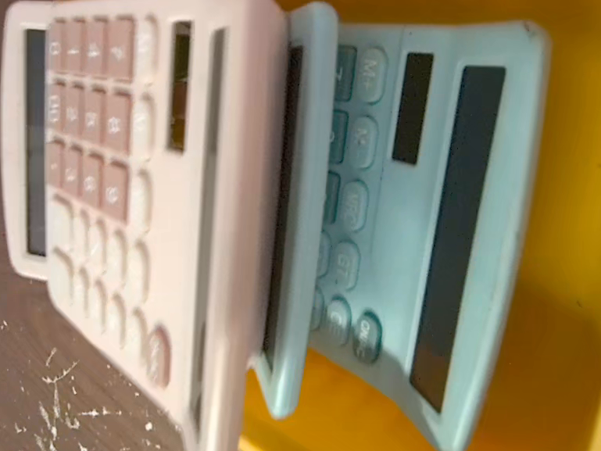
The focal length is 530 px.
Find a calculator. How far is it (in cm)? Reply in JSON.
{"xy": [437, 109], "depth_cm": 15.4}
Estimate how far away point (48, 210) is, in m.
0.204
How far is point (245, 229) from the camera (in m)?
0.132
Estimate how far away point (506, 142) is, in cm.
13.1
